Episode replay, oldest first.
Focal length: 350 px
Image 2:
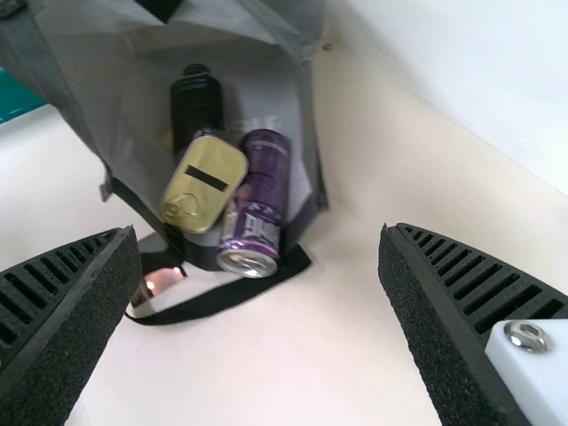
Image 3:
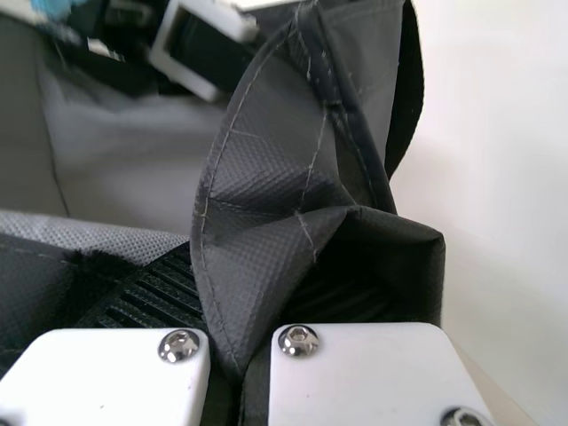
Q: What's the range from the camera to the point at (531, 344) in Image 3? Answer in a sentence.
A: The depth of the point at (531, 344) in Image 3 is 12.4 inches.
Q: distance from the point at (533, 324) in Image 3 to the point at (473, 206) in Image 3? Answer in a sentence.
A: The 3D distance between the point at (533, 324) in Image 3 and the point at (473, 206) in Image 3 comes to 4.5 inches.
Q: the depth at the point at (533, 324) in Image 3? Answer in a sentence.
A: The point at (533, 324) in Image 3 has a depth from the camera of 12.0 inches.
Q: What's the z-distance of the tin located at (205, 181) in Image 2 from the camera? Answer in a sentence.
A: The tin located at (205, 181) in Image 2 appears at a camera distance of 13.2 inches.
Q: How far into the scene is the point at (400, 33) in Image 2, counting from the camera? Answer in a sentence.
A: Relative to the camera, the point at (400, 33) in Image 2 sits at a depth of 17.5 inches.
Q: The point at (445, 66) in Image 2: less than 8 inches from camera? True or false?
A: false
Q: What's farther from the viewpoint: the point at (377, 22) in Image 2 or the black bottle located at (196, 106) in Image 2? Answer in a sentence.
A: Of the point at (377, 22) in Image 2 and the black bottle located at (196, 106) in Image 2, the one sitting further away is the point at (377, 22) in Image 2.
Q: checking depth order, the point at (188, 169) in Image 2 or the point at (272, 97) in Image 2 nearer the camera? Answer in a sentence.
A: Weighing the point at (188, 169) in Image 2 against the point at (272, 97) in Image 2 for camera distance, the nearer is the point at (188, 169) in Image 2.
